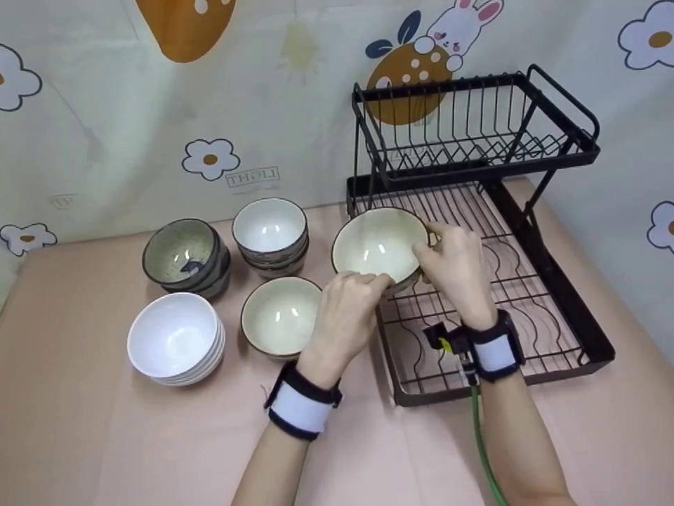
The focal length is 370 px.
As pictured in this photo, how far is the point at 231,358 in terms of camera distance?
547 millimetres

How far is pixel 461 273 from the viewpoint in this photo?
38.1 centimetres

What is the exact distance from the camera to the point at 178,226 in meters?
0.582

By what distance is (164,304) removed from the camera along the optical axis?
49.3 cm

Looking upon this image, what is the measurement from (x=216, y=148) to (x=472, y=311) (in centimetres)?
44.2

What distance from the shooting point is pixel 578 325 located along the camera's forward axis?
52.6cm

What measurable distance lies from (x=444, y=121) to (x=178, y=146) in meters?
0.456

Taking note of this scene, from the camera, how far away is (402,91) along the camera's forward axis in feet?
1.718

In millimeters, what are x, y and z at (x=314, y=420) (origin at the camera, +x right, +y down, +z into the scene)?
(-23, 166, 366)

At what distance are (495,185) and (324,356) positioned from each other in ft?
1.624

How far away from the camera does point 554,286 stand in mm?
565

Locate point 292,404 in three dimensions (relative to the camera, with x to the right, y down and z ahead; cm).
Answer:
(-4.5, 15.2, 36.9)

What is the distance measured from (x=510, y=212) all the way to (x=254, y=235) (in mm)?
445

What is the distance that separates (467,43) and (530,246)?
1.059 feet

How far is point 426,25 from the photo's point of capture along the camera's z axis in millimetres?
478

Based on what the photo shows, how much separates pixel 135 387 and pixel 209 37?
1.539 ft

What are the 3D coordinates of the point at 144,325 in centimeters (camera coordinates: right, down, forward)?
(-25.2, 9.5, 47.8)

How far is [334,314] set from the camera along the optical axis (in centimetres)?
38.8
